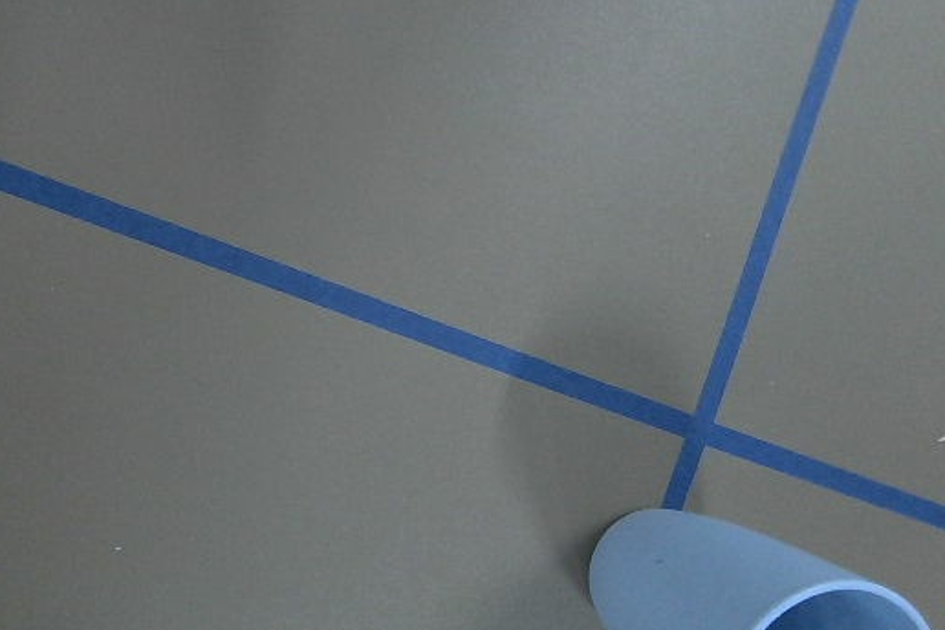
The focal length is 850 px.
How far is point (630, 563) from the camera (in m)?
0.314
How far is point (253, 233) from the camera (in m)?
0.315
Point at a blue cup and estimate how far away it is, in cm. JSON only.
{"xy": [731, 623], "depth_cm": 25.3}
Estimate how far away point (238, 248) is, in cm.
31.4
